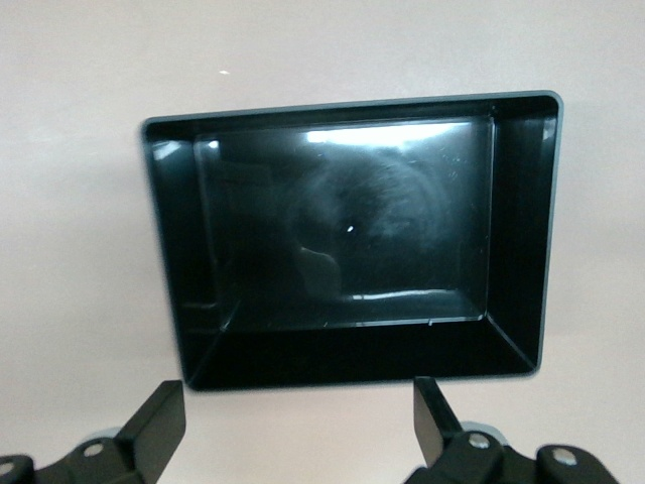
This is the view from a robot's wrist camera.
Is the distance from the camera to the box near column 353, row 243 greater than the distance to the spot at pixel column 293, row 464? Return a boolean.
false
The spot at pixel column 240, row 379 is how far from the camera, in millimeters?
366
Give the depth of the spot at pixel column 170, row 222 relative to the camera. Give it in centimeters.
34.5
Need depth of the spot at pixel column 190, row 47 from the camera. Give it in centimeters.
37.7
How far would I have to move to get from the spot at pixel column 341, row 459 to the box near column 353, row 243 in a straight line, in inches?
11.2
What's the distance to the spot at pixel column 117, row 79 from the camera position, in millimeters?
385
